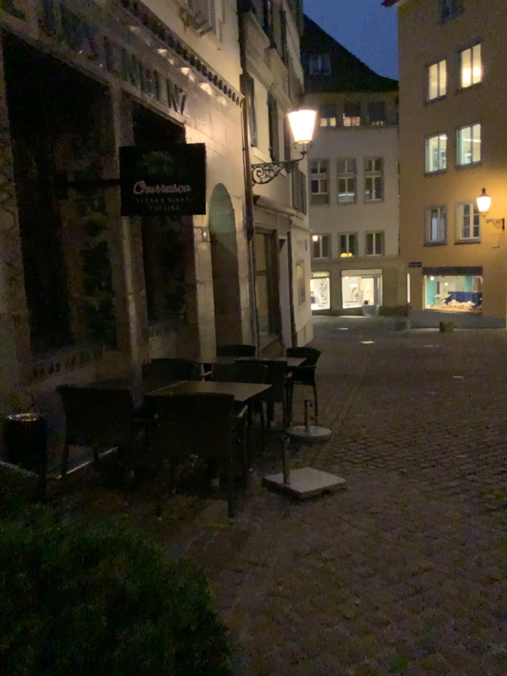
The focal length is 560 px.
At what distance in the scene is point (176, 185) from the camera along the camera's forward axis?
483cm

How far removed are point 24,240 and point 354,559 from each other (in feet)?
9.53

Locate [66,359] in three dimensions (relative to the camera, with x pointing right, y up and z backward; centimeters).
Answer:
(-158, -24, -473)

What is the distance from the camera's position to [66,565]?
1048 millimetres

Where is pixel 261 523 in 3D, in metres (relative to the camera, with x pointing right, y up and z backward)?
(0.05, -1.15, -3.33)

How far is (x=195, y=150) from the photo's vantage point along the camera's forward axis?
4.93 m

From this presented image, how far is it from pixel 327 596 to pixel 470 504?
1.42 metres

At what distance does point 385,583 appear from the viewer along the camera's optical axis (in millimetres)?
2535

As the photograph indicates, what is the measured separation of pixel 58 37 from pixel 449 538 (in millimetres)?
4411

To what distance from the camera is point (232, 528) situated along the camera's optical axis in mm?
3266

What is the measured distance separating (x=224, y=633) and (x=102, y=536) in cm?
48

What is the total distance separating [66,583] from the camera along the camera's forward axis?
37.6 inches

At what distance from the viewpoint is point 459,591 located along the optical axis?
2438mm

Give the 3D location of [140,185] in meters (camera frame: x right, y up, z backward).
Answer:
(-0.98, 1.27, -4.86)

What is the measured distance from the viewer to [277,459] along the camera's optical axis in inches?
184

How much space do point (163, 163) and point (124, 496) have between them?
2800 millimetres

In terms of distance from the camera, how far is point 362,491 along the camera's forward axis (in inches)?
149
